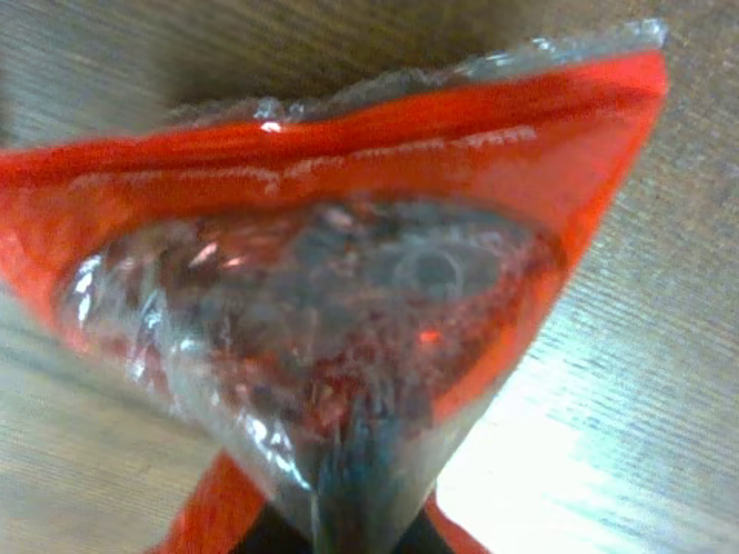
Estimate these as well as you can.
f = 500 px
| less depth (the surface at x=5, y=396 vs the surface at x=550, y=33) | the surface at x=550, y=33 |
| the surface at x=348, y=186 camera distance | 102 mm |
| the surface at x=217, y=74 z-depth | 96 mm |
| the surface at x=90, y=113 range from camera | 97 mm |
